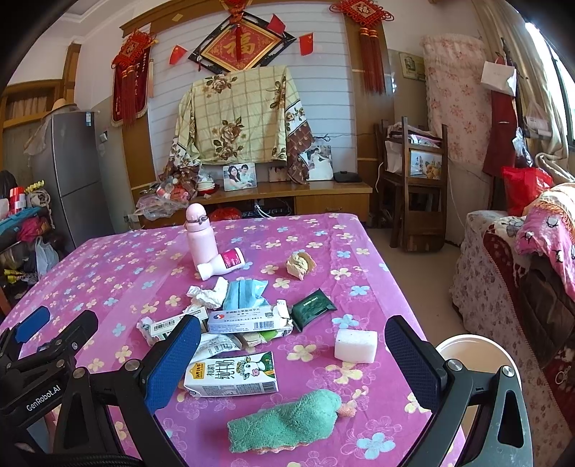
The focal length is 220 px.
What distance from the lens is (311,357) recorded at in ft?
0.982

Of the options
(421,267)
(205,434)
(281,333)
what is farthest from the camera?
(421,267)

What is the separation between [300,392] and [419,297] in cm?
99.6

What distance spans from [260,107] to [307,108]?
37.8 centimetres

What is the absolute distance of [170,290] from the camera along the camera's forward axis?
469 millimetres

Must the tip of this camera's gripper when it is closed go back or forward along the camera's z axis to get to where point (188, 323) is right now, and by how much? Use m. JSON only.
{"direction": "back", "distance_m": 0.031}

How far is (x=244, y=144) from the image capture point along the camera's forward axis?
1493mm

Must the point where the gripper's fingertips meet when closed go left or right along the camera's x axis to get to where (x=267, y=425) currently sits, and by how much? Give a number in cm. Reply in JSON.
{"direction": "left", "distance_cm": 2.3}

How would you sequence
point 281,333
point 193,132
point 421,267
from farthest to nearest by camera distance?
point 193,132 → point 421,267 → point 281,333

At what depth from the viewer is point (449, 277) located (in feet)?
3.604

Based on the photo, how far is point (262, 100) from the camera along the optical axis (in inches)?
51.62

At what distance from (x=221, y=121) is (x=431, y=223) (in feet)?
5.505

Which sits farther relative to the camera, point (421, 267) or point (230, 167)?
point (230, 167)

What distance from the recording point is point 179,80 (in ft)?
4.122

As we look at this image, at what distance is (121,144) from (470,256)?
2737mm

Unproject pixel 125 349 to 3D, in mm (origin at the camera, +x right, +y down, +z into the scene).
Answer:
(-307, 176, 303)

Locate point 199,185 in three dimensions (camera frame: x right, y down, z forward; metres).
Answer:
(-0.681, -0.528, 1.518)

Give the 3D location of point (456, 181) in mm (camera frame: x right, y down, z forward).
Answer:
(1207, -536, 1210)

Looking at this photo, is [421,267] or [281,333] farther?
[421,267]

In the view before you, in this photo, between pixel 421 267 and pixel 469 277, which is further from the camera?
pixel 421 267

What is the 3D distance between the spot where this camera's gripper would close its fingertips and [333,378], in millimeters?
197

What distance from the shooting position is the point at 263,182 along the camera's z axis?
67.78 inches

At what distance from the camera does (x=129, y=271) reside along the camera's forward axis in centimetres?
56.3

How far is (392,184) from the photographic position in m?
1.459

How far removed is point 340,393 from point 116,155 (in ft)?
8.162

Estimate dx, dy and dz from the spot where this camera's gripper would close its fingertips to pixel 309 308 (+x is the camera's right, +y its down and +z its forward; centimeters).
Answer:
(3.2, 5.1, 23.1)

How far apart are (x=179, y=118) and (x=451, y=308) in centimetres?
214.8
